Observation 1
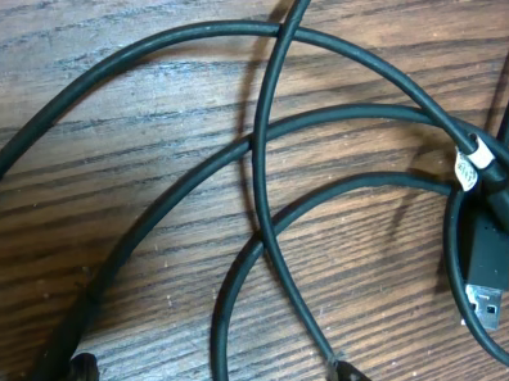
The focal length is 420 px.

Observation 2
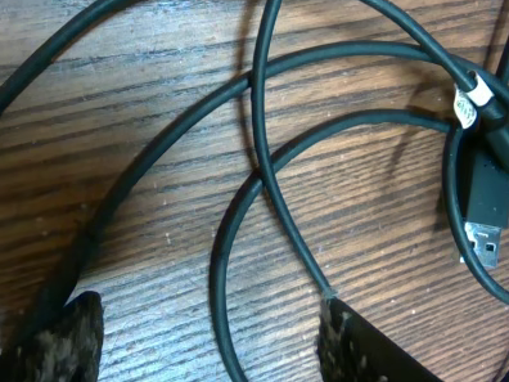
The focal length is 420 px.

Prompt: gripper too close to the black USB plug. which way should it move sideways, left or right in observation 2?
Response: Left

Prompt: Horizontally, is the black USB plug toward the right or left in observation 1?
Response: Right

